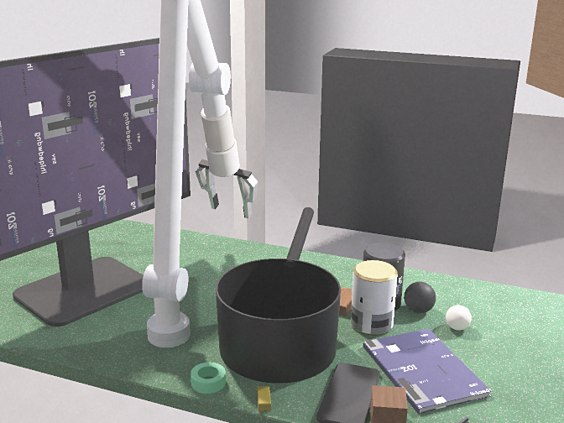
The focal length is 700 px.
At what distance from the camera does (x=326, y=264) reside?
1.443m

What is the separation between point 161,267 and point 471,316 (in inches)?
21.04

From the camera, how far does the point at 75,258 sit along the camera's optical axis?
130.6 cm

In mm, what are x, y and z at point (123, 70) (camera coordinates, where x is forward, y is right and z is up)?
(1257, -285, 254)

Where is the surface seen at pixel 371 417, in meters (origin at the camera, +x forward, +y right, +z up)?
(0.990, 0.126, -0.290)

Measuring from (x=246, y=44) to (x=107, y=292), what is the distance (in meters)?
1.307

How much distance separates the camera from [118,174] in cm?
131.3

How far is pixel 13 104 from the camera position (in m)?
1.123

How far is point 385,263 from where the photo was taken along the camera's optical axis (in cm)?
121.1

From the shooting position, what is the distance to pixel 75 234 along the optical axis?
1279 mm

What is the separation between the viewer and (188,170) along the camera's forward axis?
1438 mm

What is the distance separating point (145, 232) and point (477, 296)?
2.395 feet

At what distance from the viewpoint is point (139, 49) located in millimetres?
1270

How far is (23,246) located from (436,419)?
0.737 m

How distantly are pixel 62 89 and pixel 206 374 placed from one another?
53.3 centimetres

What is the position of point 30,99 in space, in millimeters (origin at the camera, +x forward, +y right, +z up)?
(1142, -412, 184)

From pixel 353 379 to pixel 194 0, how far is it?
63.6 cm

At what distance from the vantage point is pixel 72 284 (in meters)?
1.317
